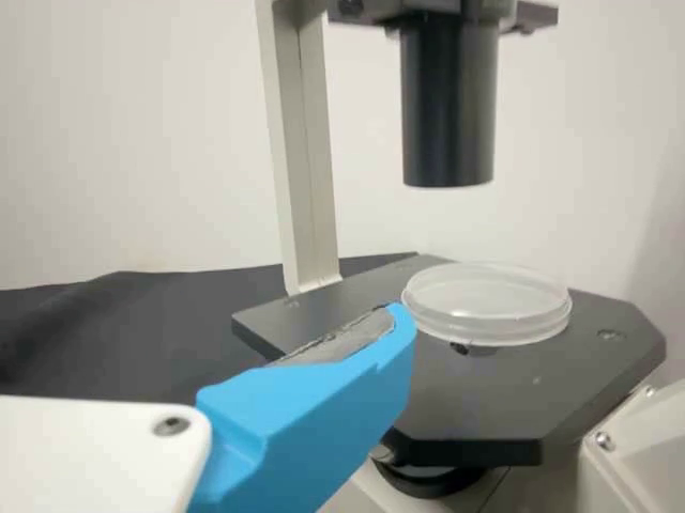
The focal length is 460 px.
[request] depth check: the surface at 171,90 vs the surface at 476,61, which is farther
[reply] The surface at 171,90.
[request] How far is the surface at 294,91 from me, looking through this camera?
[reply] 12.4 inches.
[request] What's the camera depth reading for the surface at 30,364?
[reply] 22.2 inches.
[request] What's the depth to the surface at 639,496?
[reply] 6.2 inches.
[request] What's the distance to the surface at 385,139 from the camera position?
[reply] 30.3 inches.
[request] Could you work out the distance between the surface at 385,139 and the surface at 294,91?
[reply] 18.7 inches.
